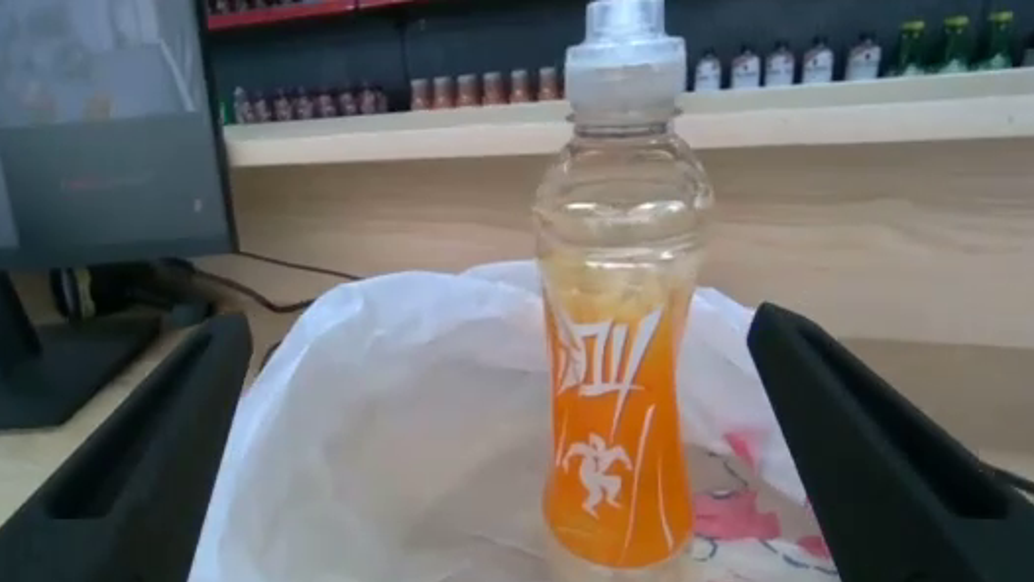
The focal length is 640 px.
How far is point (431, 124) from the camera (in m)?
0.449
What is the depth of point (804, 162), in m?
0.438
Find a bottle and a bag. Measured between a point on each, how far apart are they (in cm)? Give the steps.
Bottle: pixel (622, 374), depth ≈ 23.1 cm
Bag: pixel (402, 490), depth ≈ 32.1 cm
Offset in the image plane ≈ 10.6 cm
Depth offset = 32.1 - 23.1 = 9.0 cm
Distance = sqrt(offset in the image plane^2 + depth offset^2) = sqrt(10.6^2 + 9.0^2) = 13.9 cm
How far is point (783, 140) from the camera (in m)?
0.350
